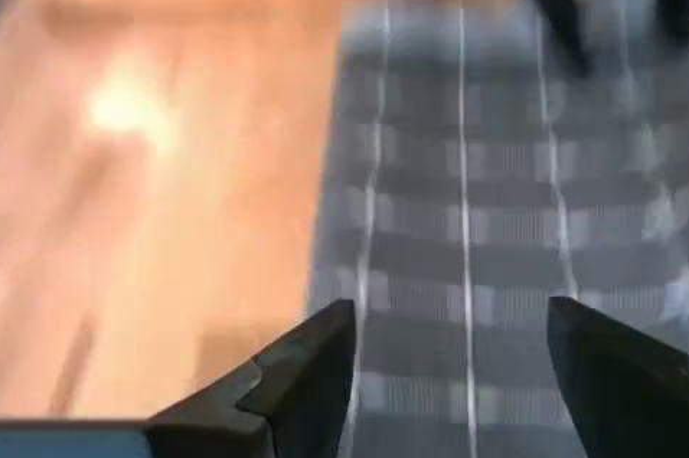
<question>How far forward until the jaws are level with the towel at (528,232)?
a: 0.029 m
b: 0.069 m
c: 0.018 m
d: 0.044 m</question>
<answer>b</answer>
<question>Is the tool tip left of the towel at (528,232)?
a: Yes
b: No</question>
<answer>a</answer>
